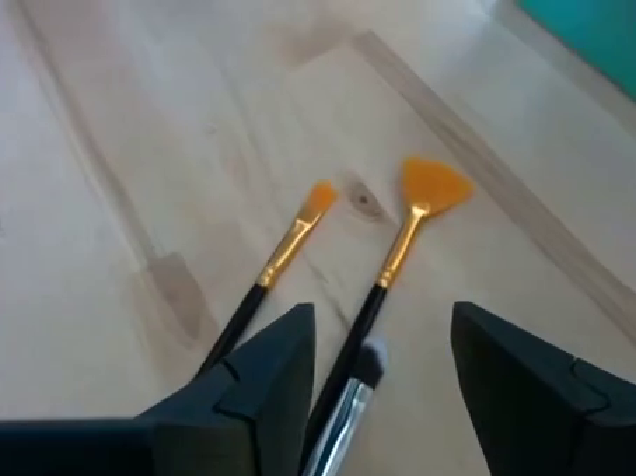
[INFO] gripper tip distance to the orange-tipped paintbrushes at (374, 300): 0.03 metres
